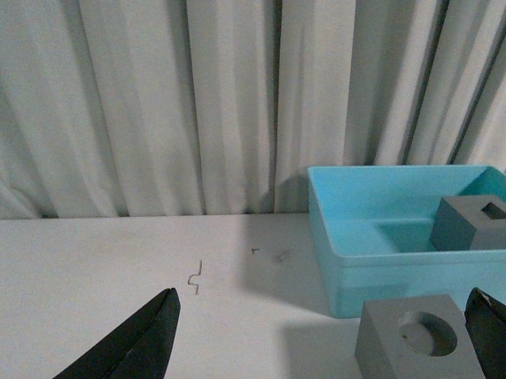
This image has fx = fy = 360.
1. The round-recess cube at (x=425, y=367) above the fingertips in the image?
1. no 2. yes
1. no
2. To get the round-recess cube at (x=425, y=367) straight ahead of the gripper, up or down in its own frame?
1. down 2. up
1. down
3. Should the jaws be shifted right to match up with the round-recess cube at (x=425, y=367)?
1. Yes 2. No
1. Yes
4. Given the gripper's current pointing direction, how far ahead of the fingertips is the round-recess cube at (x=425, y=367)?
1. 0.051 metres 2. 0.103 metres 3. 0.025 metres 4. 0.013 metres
2. 0.103 metres
